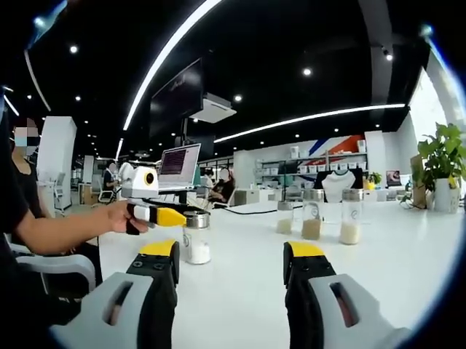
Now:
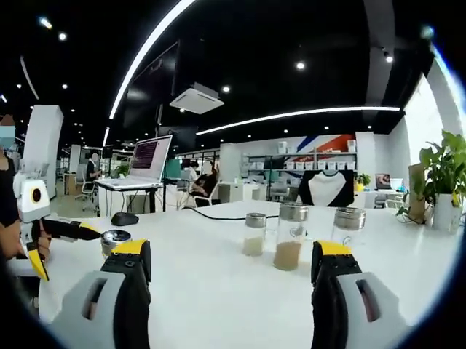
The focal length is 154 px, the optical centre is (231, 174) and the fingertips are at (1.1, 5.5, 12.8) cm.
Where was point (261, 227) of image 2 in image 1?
[290, 210]
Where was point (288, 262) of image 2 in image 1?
[313, 235]
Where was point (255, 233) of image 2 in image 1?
[286, 215]
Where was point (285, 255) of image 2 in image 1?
[310, 230]
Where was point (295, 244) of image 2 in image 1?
[317, 222]
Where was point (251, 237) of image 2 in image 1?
[283, 219]
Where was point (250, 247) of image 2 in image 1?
[282, 227]
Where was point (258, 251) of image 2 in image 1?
[289, 230]
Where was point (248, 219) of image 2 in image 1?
[279, 205]
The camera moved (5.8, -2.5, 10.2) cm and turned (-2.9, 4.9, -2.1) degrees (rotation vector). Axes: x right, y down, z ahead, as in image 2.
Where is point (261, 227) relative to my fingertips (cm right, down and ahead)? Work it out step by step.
In image 1: (290, 210)
Lens distortion: small
With the camera's turn undone = (290, 210) rotated by (2.9, -4.9, 2.1) degrees = (274, 203)
Parallax in y = 203 - 227 = -24 px
Pixels from centre = 203 - 174 = 29 px
Depth = (focal length * move down - pixels from centre * move ahead) / parallax = (154 * (-2.5) - 29 * 10.2) / (-24) = (-385 - 295.8) / (-24) = -680.8 / (-24) = 28.4 cm
Right of the camera: about 5.9 cm
Down from the camera: about 10.4 cm
From the fingertips = (right, down, depth) - fingertips = (5.9, 10.4, 28.4) - (1.1, 5.5, 12.8) = (4.8, 4.9, 15.6) cm
Between the fingers? no
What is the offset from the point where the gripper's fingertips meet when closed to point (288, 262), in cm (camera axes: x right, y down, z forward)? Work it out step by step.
In image 1: (313, 235)
Lens distortion: too large to triangulate
Estimated depth: about 22.5 cm
Right of the camera: about 10.0 cm
Down from the camera: about 15.4 cm
From the fingertips = (right, down, depth) - fingertips = (10.0, 15.4, 22.5) - (1.1, 5.5, 12.8) = (8.9, 9.9, 9.7) cm
Between the fingers? no
